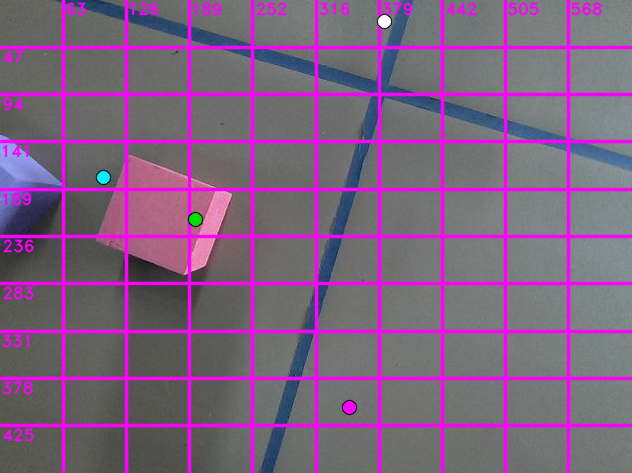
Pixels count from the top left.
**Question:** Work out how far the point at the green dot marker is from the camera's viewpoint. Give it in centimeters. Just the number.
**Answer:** 28.3

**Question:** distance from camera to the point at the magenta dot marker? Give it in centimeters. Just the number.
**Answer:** 36.0

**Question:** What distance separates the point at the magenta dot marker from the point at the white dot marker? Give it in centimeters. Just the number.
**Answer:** 30.2

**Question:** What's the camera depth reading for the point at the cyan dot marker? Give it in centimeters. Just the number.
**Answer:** 35.3

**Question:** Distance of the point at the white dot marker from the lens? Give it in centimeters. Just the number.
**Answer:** 35.1

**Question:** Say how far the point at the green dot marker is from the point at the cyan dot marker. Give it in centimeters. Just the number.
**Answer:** 12.0

